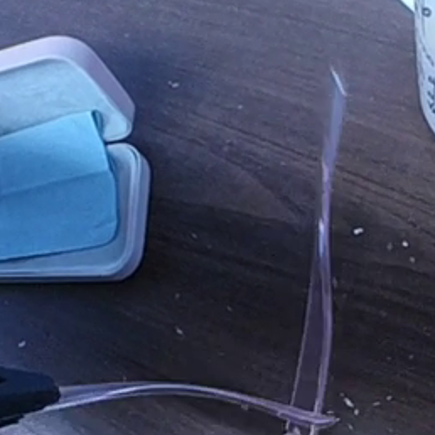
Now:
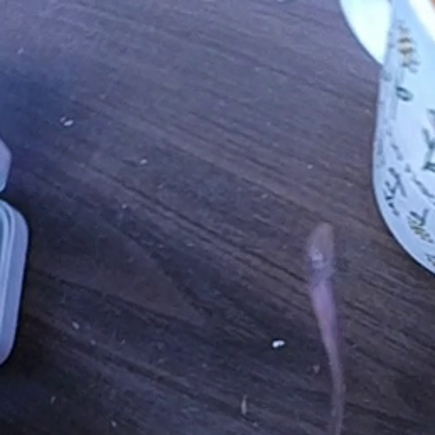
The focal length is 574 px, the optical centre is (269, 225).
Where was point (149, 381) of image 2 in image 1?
[257, 271]
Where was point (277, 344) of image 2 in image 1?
[357, 232]
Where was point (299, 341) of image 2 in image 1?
[374, 227]
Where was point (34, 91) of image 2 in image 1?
[143, 64]
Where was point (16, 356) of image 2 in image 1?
[144, 266]
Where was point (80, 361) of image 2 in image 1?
[199, 263]
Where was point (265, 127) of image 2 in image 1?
[334, 73]
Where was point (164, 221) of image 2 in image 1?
[261, 149]
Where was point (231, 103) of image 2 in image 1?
[305, 58]
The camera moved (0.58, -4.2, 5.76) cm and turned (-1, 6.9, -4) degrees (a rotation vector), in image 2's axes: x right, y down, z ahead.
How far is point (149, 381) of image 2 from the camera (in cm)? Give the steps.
In image 1: (257, 271)
Lens distortion: too large to triangulate
Depth by eye ≈ 19.9 cm
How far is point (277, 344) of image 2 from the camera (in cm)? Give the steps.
In image 1: (357, 232)
Lens distortion: small
Corrected for the turn = (357, 232) rotated by (1, -6.9, 4) degrees = (287, 226)
Shift in y = 226 − 344 = -118 px
Pixels from centre = 226 − 225 = 1 px
Depth = (focal length × move down − pixels from centre × move ahead) / shift = (574 × (-4.2) − 1 × 5.76) / (-118) = (-2410.8 − 5.76) / (-118) = -2416.56 / (-118) = 20.5 cm
